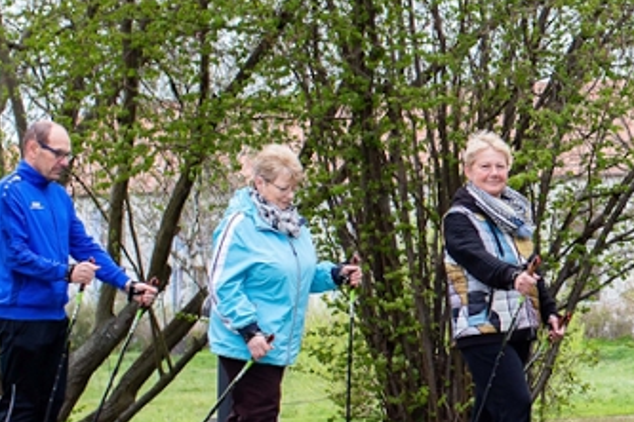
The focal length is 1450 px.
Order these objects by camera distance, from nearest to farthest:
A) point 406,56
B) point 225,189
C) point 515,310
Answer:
point 515,310, point 406,56, point 225,189

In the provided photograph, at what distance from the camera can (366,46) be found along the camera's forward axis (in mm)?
10819

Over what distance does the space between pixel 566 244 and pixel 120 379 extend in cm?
559

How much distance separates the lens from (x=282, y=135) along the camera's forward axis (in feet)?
37.9

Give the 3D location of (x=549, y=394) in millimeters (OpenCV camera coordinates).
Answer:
(2113, 1670, 13281)

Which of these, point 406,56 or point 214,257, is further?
point 406,56

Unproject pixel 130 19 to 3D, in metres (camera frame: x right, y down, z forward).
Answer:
(-1.53, -1.57, 11.83)

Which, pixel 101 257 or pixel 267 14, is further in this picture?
pixel 267 14

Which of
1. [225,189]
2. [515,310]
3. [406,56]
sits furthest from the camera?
[225,189]

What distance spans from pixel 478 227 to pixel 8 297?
2.38 meters

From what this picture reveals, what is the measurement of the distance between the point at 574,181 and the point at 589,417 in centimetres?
1301

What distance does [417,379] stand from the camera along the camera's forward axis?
11.7 metres

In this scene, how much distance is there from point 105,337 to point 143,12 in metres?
4.53

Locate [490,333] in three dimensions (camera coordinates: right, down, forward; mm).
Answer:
(778, 551, 6542)

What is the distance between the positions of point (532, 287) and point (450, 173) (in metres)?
4.99

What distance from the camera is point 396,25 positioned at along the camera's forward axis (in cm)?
1099

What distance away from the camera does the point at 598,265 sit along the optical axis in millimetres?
11433

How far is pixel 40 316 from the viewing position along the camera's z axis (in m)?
7.28

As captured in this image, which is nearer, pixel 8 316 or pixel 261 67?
pixel 8 316

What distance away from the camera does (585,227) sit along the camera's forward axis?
11.5m

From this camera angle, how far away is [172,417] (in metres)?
22.5

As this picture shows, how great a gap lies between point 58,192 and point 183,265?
984 centimetres

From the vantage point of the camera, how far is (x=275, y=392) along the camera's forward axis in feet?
23.0
